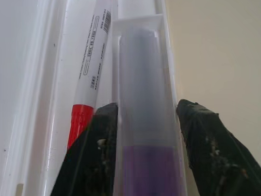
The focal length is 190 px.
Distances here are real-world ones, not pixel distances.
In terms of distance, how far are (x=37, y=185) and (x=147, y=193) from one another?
2.56 inches

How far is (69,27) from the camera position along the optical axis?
15.4 cm

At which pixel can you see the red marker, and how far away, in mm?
[90, 67], 124 mm

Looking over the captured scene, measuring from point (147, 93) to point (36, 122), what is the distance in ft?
0.239

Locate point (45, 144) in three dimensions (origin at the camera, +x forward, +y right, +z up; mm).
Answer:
(122, -54, -30)

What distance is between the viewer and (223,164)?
0.062 meters

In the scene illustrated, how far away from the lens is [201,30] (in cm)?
14.0

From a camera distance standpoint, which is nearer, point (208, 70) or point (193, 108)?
point (193, 108)

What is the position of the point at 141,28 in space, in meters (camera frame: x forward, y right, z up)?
(0.139, 0.008, 0.051)

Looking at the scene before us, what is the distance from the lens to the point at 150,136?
4.31 inches

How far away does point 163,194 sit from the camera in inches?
3.70

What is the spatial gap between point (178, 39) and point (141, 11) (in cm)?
3.8

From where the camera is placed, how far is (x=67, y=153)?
0.222 feet

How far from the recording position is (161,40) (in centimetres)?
13.4

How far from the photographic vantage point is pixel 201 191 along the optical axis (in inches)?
2.95

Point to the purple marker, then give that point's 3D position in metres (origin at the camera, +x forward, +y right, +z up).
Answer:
(145, 136), at (0.110, 0.009, -0.022)

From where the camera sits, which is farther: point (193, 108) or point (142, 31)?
point (142, 31)

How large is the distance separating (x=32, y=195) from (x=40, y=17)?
0.405 feet
